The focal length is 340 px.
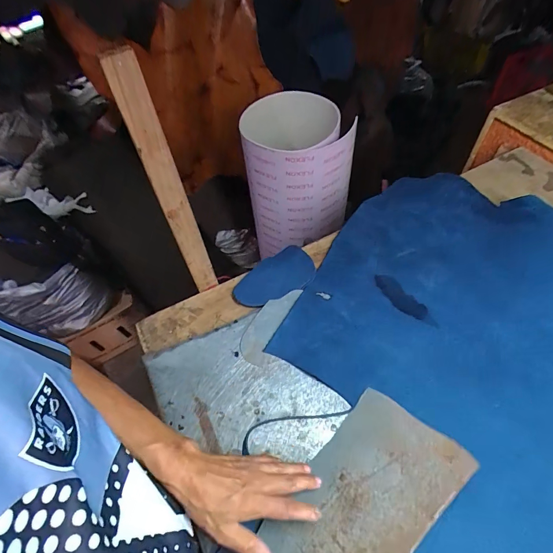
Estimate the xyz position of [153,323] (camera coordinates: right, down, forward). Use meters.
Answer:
(-0.217, 0.083, 0.593)

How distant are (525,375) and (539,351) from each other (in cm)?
4.9

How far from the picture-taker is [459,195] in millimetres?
714

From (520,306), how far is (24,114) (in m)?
1.426

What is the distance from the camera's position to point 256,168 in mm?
848

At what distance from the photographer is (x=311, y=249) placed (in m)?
0.677

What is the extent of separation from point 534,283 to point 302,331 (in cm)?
41.9

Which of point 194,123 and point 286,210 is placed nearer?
point 286,210

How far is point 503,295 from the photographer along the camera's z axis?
23.40 inches

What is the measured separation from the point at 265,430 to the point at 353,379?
15.1 centimetres

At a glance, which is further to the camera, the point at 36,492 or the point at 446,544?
the point at 446,544

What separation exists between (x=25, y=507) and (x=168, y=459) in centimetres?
17.1

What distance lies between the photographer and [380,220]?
2.268ft

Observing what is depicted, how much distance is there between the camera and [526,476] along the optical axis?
0.441m

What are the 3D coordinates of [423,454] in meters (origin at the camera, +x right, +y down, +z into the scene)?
(0.184, 0.223, 0.421)

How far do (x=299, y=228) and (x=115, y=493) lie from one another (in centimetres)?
80.3

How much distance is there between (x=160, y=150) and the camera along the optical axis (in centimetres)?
41.2

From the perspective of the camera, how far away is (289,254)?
65.1 cm

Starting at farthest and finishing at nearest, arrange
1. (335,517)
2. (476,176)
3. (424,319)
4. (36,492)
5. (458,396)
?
1. (476,176)
2. (424,319)
3. (458,396)
4. (335,517)
5. (36,492)

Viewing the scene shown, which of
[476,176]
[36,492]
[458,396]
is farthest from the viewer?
[476,176]

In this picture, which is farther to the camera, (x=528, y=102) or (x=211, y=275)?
(x=528, y=102)

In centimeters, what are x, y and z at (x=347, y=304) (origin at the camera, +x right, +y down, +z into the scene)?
(12.5, 4.9, 58.8)

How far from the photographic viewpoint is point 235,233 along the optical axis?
1524mm
